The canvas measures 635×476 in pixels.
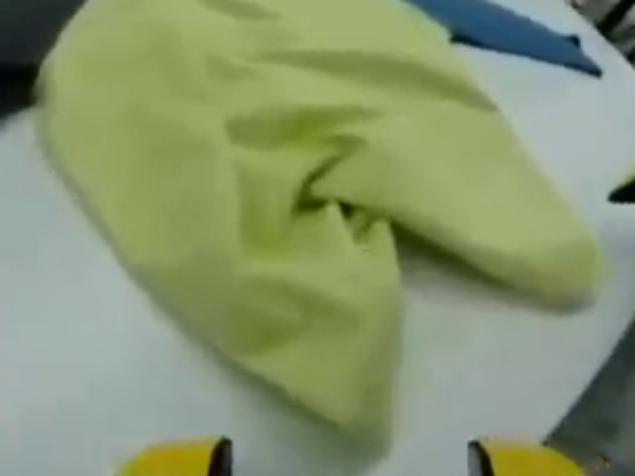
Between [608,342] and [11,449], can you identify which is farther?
[608,342]

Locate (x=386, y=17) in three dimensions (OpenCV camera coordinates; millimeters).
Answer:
(52, -173, 316)

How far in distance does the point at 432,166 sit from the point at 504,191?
5.2 centimetres

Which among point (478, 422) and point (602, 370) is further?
point (602, 370)

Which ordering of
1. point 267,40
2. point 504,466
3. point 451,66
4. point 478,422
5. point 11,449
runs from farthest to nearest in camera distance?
point 451,66 → point 267,40 → point 478,422 → point 11,449 → point 504,466

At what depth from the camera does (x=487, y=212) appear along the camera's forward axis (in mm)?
204

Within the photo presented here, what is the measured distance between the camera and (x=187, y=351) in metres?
0.150

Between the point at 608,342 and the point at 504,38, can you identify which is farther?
the point at 504,38

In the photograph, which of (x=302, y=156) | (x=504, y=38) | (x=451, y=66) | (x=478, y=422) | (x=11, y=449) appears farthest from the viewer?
(x=504, y=38)

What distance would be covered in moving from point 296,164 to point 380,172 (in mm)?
37

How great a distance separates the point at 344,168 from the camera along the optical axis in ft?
0.608

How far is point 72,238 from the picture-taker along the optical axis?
157 mm

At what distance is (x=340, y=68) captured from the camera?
0.256 m

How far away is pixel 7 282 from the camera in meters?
0.138

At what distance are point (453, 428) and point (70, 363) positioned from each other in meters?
0.149

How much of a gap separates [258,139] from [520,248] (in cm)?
13.5

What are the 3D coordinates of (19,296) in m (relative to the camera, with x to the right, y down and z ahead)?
(-0.111, 0.020, 0.138)

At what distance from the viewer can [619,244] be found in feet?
0.909

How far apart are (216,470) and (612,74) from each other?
0.693 meters

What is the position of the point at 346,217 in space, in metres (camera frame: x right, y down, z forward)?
(0.012, -0.009, 0.180)

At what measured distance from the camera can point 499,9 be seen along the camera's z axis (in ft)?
1.484

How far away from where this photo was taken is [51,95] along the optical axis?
6.92 inches

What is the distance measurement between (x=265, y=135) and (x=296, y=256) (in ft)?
0.249
